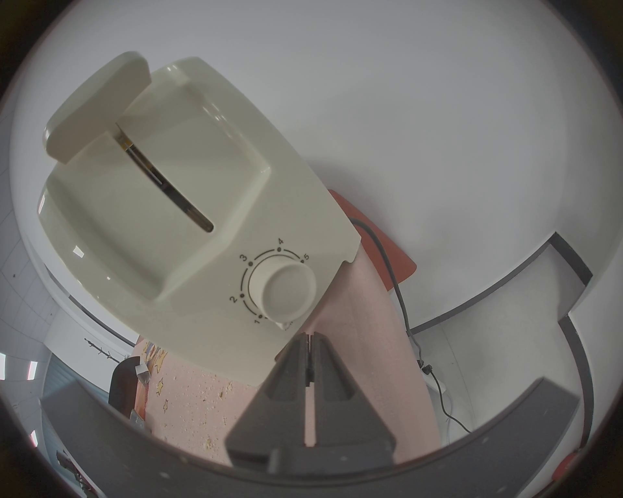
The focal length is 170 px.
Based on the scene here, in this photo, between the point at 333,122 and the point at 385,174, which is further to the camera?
the point at 385,174

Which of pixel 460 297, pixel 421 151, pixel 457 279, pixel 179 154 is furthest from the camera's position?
pixel 460 297

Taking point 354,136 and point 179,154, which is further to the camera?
point 354,136

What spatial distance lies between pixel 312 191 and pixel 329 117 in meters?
0.176

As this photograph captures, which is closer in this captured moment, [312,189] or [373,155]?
[312,189]

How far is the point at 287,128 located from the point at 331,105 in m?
0.066

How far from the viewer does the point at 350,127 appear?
0.645ft

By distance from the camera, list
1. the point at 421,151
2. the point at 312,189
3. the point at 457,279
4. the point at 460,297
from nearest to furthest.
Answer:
1. the point at 312,189
2. the point at 421,151
3. the point at 457,279
4. the point at 460,297

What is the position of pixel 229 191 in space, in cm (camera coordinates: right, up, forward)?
(-3.7, 2.6, 6.9)

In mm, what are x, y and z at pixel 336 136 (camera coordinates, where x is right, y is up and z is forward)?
(34, 154, 205)

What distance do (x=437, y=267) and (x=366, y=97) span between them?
407 millimetres

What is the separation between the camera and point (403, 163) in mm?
225

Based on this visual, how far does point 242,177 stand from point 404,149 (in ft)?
0.820

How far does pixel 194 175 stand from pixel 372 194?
25.5 cm

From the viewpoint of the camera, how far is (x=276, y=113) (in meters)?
0.183

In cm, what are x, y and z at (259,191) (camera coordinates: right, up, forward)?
(-2.4, 2.6, 7.3)

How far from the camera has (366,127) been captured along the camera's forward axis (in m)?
0.196

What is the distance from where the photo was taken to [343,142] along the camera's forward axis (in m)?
0.210

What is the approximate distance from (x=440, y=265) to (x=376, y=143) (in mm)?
341

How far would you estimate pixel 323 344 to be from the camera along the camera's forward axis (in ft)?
0.257

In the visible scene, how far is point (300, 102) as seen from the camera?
17.5 cm

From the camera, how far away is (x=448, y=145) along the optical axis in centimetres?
19.6

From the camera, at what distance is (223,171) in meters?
0.066
